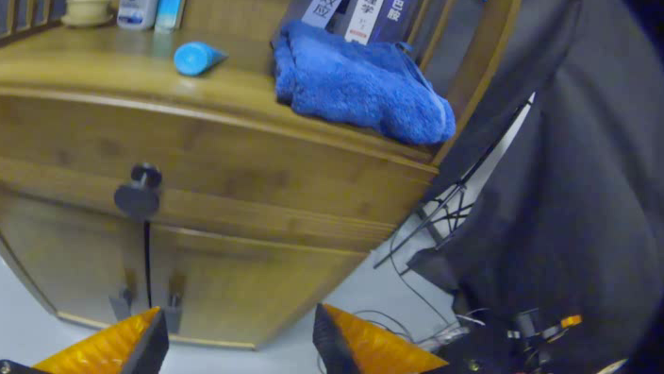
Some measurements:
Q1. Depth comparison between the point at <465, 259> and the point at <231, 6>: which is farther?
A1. point at <465, 259>

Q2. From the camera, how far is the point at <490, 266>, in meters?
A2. 1.040

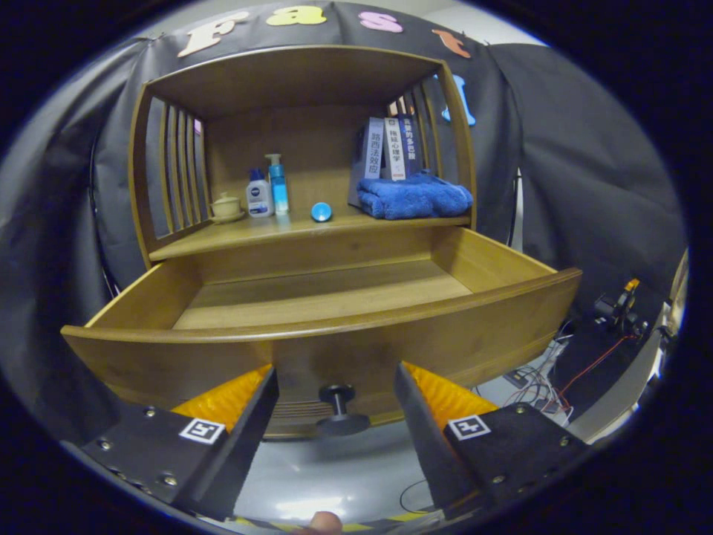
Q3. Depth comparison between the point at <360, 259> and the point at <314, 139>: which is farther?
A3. point at <314, 139>

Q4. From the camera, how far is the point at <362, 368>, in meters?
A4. 0.143

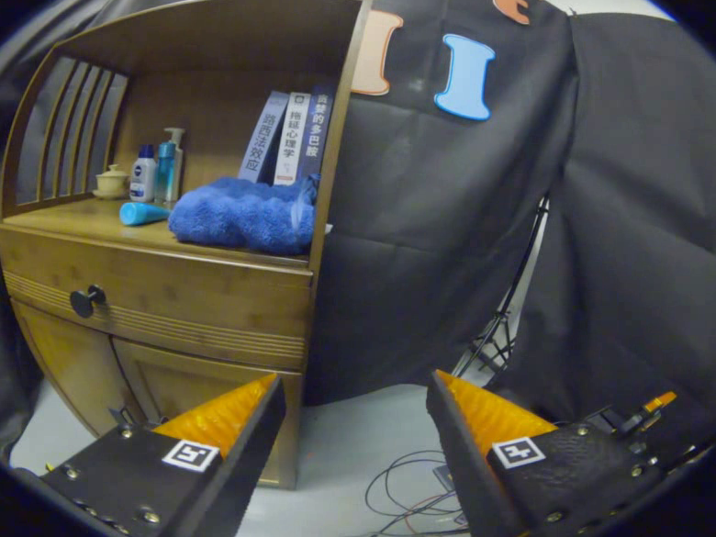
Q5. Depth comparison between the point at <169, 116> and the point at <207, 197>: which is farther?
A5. point at <169, 116>

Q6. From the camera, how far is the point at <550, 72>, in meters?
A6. 0.584

